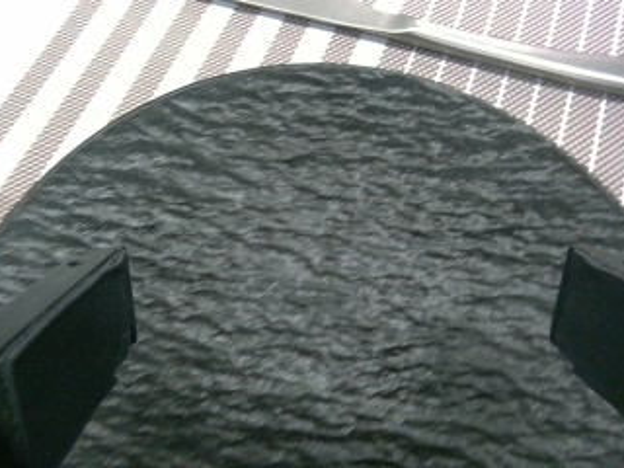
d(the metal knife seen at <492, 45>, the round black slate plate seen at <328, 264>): 4.6 inches.
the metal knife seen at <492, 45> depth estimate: 6.8 inches.
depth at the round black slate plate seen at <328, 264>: 5.2 inches.
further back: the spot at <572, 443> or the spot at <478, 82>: The spot at <478, 82>.
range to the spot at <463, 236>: 5.2 inches.
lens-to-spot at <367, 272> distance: 5.1 inches.
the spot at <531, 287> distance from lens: 5.0 inches.
